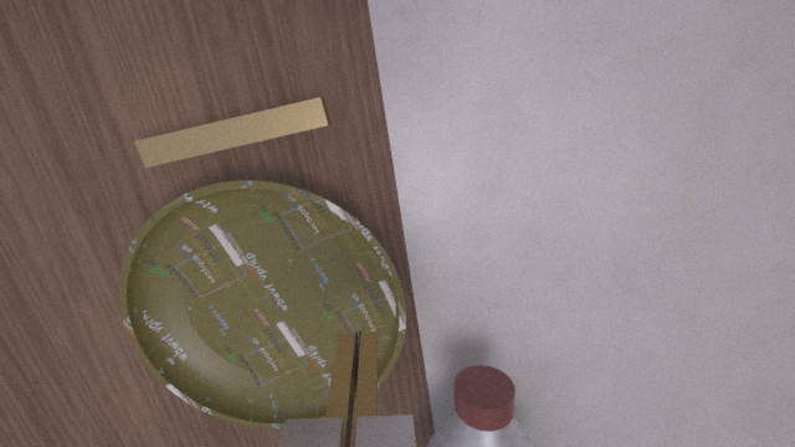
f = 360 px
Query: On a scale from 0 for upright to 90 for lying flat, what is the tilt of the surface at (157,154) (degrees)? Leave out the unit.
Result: 90
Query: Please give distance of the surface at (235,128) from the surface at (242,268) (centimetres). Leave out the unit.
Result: 7.4
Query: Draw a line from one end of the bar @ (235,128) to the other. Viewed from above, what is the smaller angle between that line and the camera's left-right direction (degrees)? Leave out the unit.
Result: 12
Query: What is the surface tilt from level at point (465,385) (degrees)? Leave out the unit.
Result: 90
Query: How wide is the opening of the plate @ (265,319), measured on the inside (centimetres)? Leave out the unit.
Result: 13.8
